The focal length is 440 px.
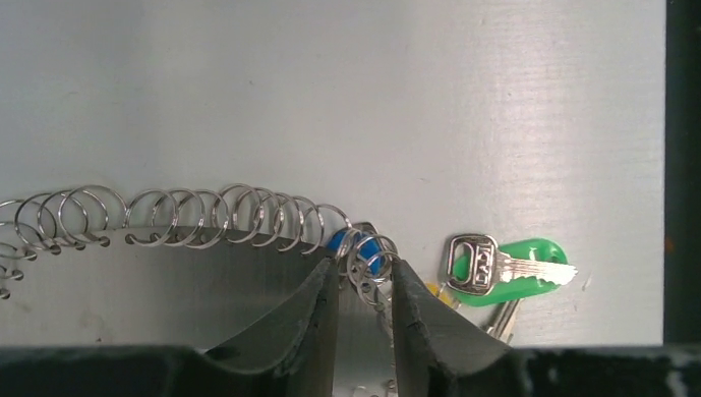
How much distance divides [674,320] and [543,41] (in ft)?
0.46

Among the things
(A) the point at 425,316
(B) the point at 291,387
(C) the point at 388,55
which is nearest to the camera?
(B) the point at 291,387

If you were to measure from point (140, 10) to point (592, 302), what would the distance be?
214 mm

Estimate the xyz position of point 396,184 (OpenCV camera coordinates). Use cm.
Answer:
(1.8, -0.5, 17.4)

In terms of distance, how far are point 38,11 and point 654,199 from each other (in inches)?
9.87

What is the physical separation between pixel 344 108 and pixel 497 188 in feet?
0.23

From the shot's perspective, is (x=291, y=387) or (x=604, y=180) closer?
(x=291, y=387)

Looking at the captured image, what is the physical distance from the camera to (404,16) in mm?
169

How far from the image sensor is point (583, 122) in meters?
0.17

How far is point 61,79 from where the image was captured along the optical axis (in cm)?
17.0

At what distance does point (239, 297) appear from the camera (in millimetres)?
177

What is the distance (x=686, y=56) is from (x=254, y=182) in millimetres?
188

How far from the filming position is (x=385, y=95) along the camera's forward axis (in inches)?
6.73

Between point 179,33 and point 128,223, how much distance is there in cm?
7.5

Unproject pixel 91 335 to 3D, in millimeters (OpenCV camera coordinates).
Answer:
(-105, 55, 179)

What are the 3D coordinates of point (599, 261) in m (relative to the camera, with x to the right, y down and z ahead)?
(0.105, 0.026, 0.178)

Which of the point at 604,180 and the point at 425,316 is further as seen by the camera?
the point at 604,180

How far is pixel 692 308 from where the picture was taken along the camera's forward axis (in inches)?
7.55

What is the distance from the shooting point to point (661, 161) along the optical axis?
6.88 inches

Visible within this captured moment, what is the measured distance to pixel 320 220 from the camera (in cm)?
17.1

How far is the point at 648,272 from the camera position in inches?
7.05

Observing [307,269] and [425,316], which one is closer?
[425,316]

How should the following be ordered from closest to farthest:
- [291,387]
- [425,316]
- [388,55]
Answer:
1. [291,387]
2. [425,316]
3. [388,55]
